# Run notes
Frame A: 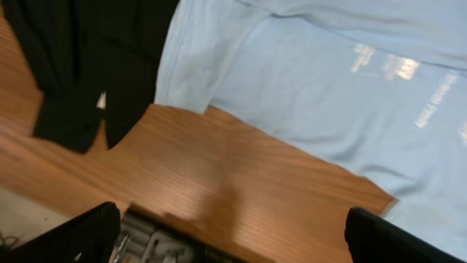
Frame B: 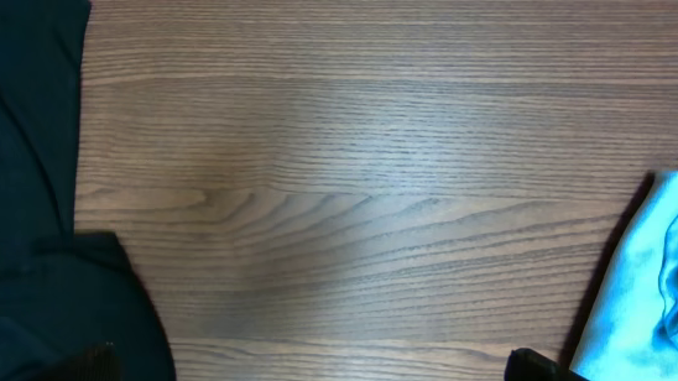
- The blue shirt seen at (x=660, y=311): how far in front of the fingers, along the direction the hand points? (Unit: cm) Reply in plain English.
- Roughly 18.3 centimetres.
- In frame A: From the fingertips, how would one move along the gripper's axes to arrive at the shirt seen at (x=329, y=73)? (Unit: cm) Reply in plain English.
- The fingertips need to go 12.9 centimetres to the right, 0.2 centimetres up and 25.4 centimetres forward.
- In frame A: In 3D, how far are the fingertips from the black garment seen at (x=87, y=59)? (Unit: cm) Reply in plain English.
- Looks like 31.8 centimetres.
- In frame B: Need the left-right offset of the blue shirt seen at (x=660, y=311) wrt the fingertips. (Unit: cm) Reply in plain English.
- Just about 27.5 centimetres to the right.
